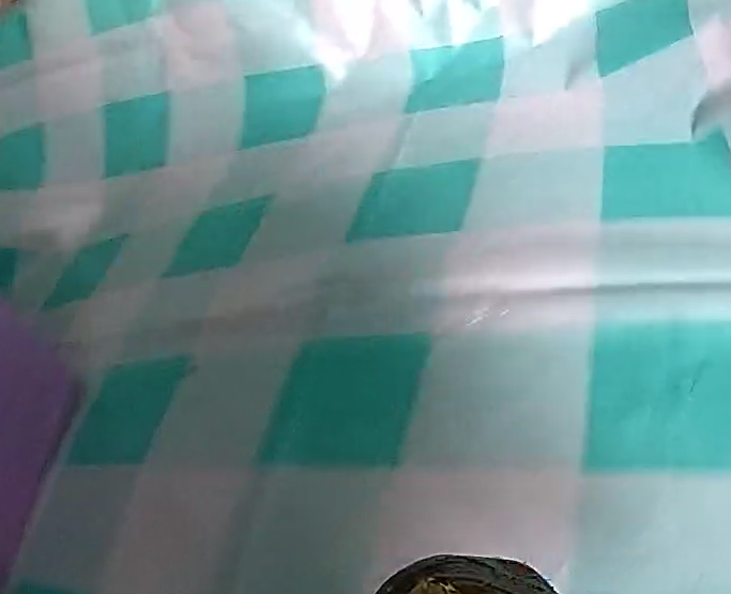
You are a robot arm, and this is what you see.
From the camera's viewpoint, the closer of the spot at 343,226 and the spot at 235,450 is the spot at 235,450.
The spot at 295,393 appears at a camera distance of 24.0 cm.
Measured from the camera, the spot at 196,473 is 23.3 cm away.
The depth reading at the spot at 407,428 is 20.8 cm.
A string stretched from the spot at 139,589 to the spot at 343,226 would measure 17.6 cm.
